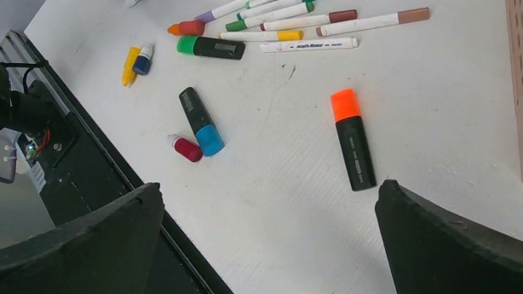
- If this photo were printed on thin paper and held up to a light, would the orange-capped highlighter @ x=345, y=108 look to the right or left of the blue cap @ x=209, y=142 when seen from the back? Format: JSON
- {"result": "left"}
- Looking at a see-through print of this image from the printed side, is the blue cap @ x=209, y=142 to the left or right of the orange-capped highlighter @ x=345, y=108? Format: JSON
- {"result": "left"}
